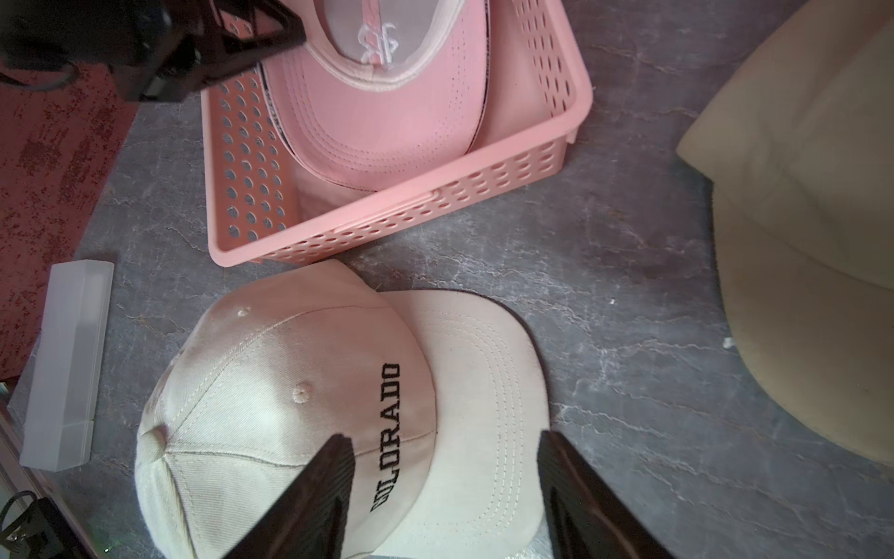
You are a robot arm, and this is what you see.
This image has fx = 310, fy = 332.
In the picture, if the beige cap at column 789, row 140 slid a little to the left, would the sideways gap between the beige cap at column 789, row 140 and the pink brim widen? no
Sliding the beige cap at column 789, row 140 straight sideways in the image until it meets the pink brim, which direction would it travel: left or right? left
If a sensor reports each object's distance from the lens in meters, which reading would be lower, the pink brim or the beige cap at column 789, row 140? the beige cap
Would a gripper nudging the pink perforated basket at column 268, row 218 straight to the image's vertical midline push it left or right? right
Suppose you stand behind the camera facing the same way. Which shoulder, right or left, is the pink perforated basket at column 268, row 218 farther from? right
